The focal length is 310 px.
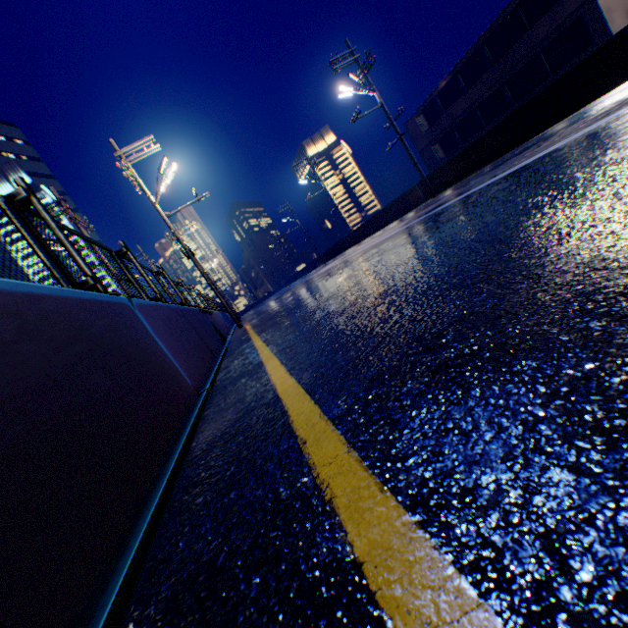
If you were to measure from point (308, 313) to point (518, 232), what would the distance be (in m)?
3.07

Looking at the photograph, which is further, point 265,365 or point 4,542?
point 265,365

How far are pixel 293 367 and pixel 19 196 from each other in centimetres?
287

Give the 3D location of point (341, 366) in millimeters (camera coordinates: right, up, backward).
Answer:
(155, -291, -1742)

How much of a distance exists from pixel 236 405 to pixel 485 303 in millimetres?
1783

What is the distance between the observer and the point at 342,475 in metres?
0.91

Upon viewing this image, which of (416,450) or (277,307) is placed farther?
(277,307)

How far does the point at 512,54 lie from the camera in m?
20.3

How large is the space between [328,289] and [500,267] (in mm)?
4639

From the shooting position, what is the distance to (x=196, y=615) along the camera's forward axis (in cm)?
76

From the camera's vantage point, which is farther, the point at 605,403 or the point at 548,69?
the point at 548,69

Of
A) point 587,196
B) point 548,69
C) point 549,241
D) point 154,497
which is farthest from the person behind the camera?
point 548,69

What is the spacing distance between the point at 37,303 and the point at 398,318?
80.9 inches

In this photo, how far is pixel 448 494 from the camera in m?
0.65

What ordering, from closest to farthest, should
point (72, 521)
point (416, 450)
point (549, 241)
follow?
point (416, 450)
point (72, 521)
point (549, 241)

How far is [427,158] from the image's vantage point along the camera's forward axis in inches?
1226

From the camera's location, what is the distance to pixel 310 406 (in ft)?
4.91

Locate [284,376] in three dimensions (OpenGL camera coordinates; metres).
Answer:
(-0.22, -0.45, -2.29)

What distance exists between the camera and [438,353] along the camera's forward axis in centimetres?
122

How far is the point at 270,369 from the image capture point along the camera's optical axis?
9.11ft

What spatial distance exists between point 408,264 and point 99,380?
2922 millimetres

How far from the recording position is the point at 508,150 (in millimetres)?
13648

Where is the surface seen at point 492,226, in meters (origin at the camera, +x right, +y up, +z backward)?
(1.52, 0.75, -2.68)
